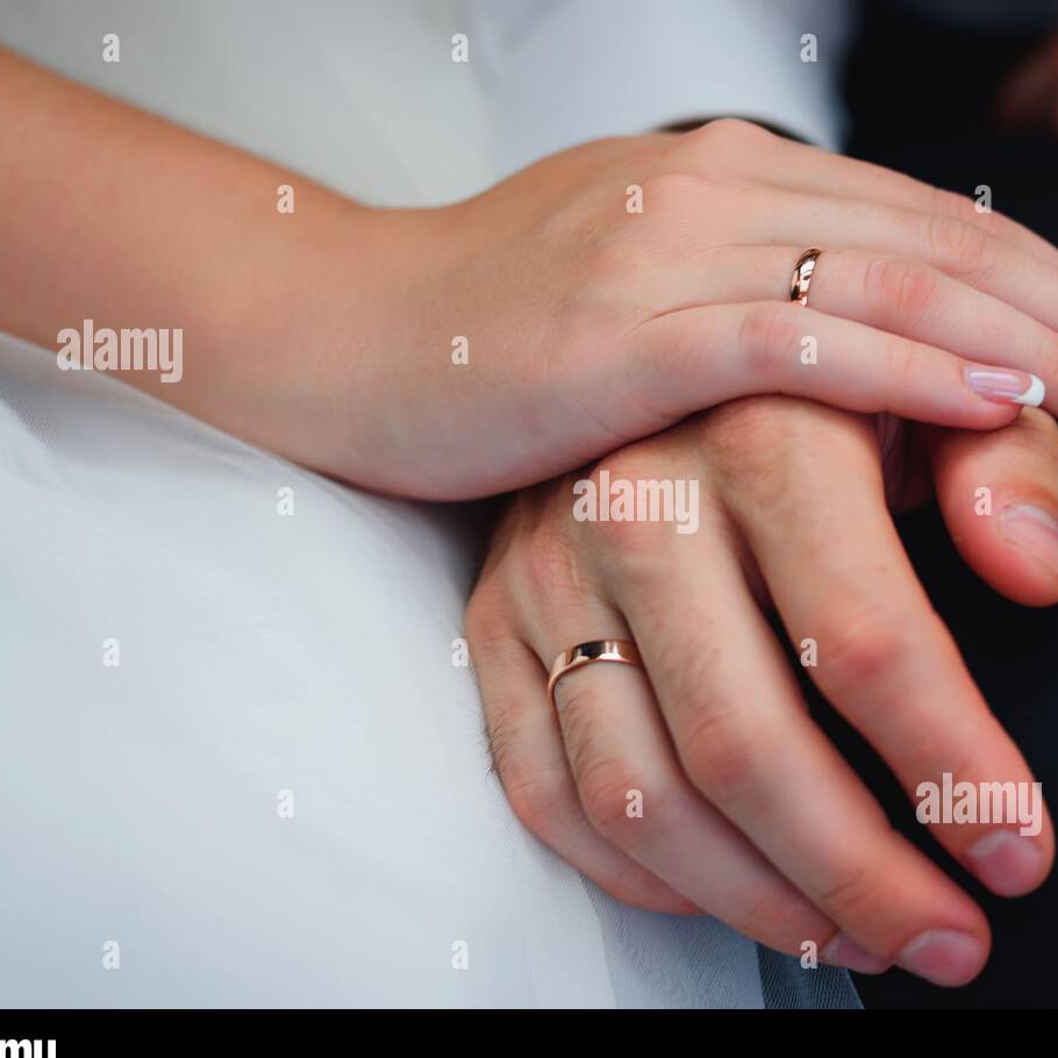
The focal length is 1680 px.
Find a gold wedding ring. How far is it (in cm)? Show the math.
Pixel: (590, 658)
Endpoints: (547, 676), (635, 643)
Span in the image = sqrt((635 - 547)**2 + (676 - 643)**2) = 94 px
True span ~ 2.0 cm
Distance = focal length * true span / span in the image = 1680 * 2.0 / 94 = 35.7 cm
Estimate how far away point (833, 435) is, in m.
0.353
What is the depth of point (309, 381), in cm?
39.8
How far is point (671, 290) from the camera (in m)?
0.366
